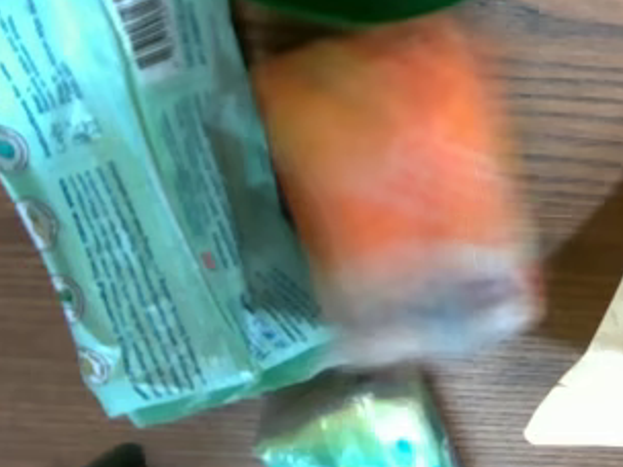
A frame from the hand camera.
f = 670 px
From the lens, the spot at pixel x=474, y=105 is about 0.15 m away.
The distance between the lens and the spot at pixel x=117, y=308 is 0.17 m.
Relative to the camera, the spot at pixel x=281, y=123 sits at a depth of 0.16 m.
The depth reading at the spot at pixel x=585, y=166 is 0.18 m.
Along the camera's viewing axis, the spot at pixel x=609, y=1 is 0.16 m out.
